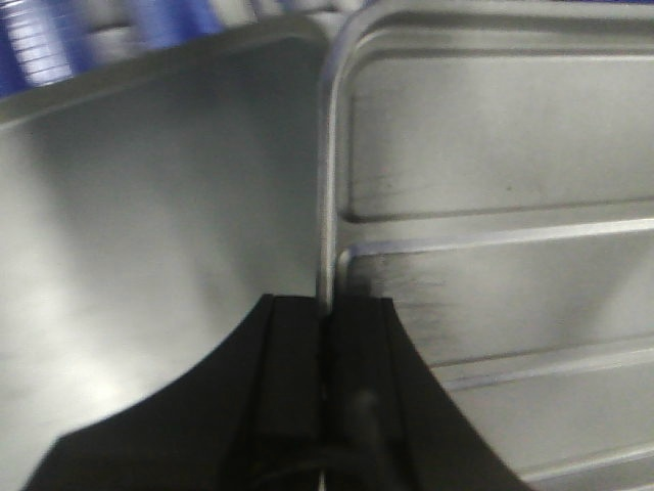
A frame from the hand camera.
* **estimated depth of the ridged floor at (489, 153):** 131 millimeters.
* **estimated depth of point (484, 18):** 116 millimeters.
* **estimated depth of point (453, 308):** 144 millimeters.
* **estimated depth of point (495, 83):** 126 millimeters.
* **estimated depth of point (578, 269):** 148 millimeters.
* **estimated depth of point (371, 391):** 81 millimeters.
